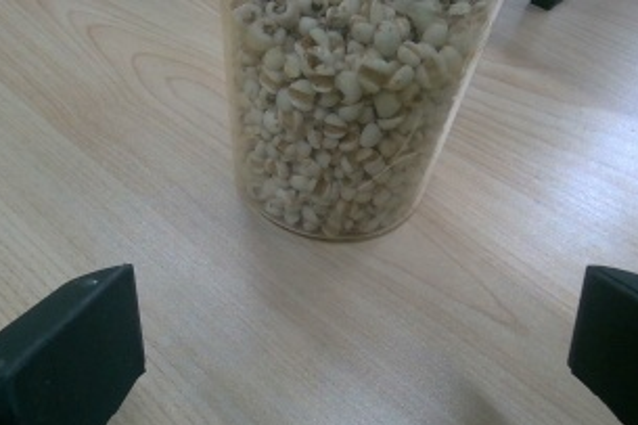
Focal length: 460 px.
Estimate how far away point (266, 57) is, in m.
0.11
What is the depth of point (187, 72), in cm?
19.7
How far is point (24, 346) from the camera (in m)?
0.06
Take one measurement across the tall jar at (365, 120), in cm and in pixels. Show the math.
Physical size ≈ 6.3 cm
Edge pixels: (231, 120), (450, 120)
Size in the image = 450 − 231 = 219 px
